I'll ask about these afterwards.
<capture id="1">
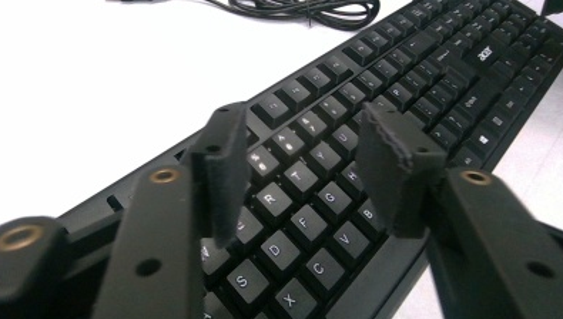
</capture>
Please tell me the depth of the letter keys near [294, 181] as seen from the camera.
15.3 centimetres
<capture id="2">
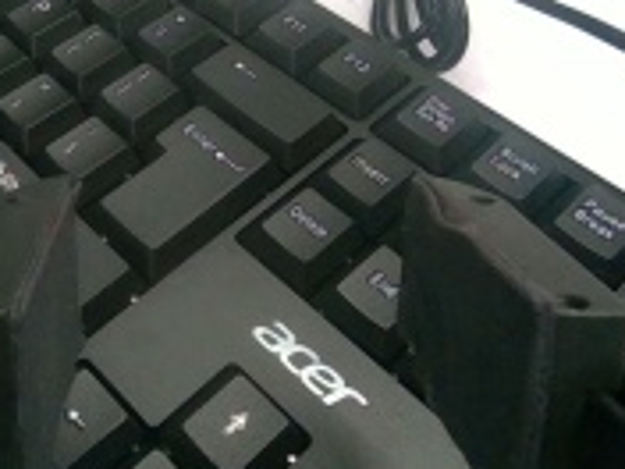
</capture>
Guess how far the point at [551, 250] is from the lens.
8.5 centimetres
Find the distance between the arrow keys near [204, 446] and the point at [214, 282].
3.3 centimetres
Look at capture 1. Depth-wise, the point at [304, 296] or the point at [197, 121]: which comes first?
The point at [304, 296]
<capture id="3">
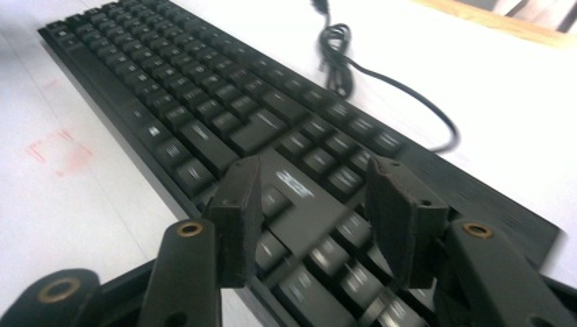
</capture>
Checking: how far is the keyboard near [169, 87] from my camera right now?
22.0 centimetres
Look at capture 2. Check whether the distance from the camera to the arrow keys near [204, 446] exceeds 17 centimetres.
No
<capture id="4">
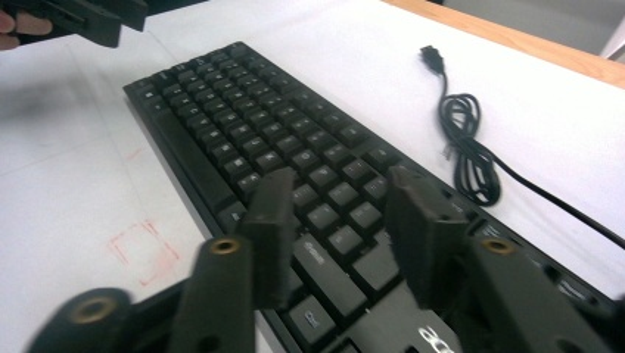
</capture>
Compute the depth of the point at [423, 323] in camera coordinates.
14.1 centimetres
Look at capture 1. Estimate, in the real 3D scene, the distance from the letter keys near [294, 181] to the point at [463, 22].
22.0 centimetres
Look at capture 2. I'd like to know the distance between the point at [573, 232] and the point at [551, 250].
7.6 centimetres
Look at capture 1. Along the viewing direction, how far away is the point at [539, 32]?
27.1 centimetres
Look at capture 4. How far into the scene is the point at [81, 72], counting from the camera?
33.9 centimetres
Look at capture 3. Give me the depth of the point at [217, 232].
7.2 centimetres
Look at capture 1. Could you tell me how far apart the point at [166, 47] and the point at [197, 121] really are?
6.8 centimetres
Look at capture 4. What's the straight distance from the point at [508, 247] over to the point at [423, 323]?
8.9 centimetres
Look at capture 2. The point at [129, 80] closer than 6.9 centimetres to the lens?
No
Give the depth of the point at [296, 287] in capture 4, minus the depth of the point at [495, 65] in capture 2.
-6.7 centimetres
